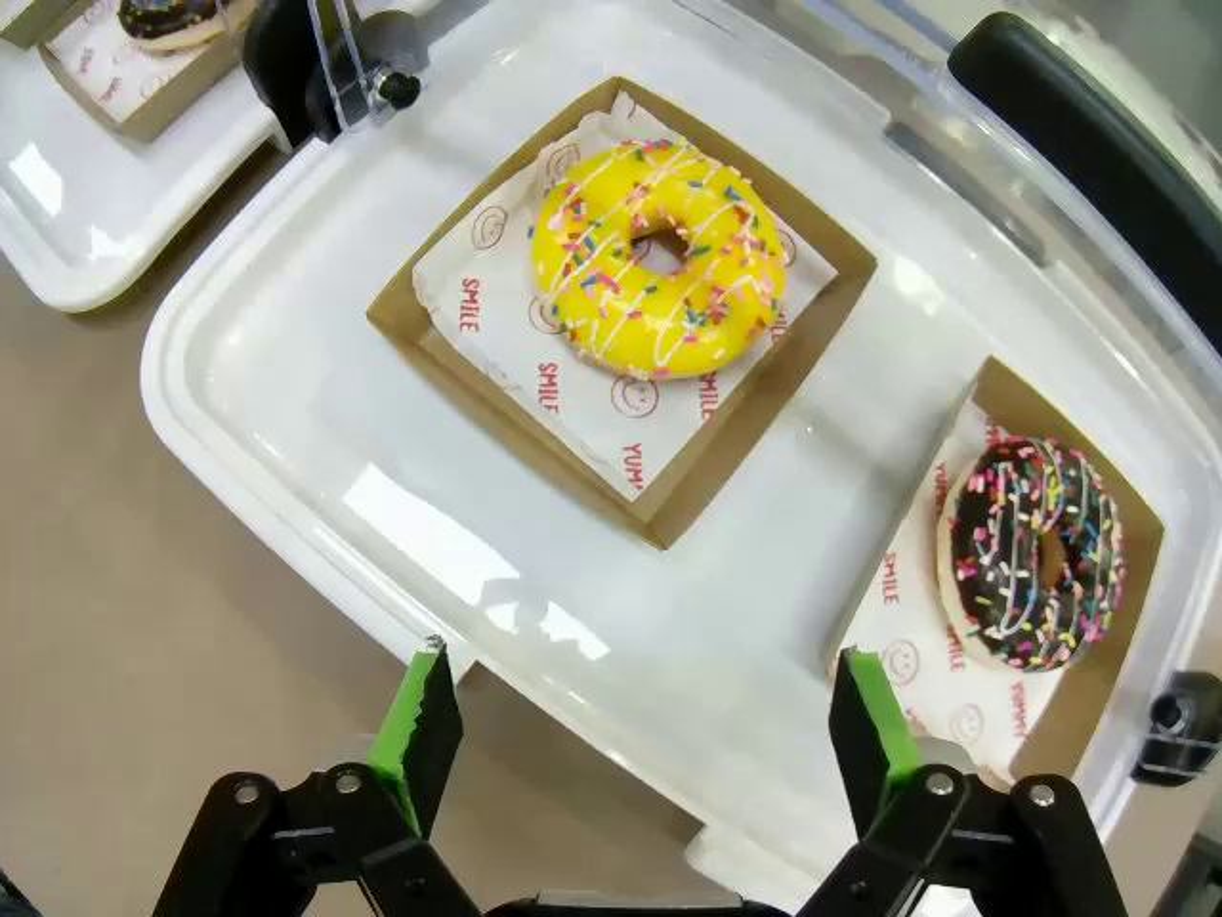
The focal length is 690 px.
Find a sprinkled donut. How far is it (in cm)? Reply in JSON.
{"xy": [1028, 488], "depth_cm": 22.9}
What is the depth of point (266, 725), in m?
0.23
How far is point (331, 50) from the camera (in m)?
0.19
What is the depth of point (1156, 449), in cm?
28.1
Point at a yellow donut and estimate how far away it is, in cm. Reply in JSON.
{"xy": [652, 325], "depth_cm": 22.7}
